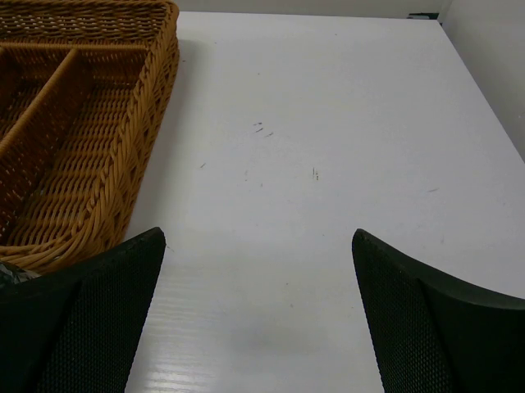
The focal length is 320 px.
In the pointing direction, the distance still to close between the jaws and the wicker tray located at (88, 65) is 27.8 cm.
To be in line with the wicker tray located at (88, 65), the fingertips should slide 21.2 cm left.
